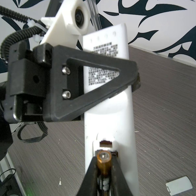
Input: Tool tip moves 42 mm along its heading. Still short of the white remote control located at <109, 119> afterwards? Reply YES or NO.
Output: NO.
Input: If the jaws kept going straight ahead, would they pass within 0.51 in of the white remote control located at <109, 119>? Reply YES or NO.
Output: NO.
